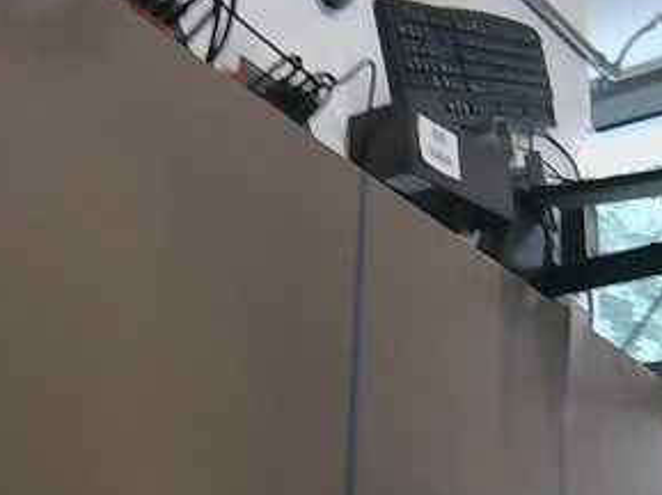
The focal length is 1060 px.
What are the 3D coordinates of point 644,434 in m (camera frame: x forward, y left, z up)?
(1.328, -0.373, -0.226)

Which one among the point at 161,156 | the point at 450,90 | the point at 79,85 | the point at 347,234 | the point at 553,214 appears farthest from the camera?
the point at 553,214

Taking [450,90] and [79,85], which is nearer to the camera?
[79,85]

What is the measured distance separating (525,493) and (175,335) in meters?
0.499

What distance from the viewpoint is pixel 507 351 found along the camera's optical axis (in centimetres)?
104.2

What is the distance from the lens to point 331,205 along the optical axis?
0.827 metres

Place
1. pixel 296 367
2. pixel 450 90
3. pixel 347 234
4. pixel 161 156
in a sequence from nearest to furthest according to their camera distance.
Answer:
pixel 161 156, pixel 296 367, pixel 347 234, pixel 450 90

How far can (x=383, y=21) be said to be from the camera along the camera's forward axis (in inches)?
44.10

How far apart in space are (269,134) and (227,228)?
9.5 centimetres

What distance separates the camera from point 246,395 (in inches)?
27.40

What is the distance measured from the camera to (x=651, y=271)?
1.250 meters

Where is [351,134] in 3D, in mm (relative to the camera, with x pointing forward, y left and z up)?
(1047, -18, 108)

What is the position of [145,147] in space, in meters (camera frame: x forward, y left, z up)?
(0.658, 0.115, 0.062)

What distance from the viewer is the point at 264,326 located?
2.385ft

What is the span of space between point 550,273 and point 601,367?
0.396 feet

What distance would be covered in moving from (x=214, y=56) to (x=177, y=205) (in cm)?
20.4

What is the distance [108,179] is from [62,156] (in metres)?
0.037

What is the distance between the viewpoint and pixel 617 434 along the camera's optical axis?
1249mm

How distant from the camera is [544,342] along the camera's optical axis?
3.673ft

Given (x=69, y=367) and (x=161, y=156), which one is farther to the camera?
(x=161, y=156)

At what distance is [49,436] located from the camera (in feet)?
1.791

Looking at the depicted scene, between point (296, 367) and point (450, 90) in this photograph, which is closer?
point (296, 367)

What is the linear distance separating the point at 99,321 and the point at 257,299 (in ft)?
0.507
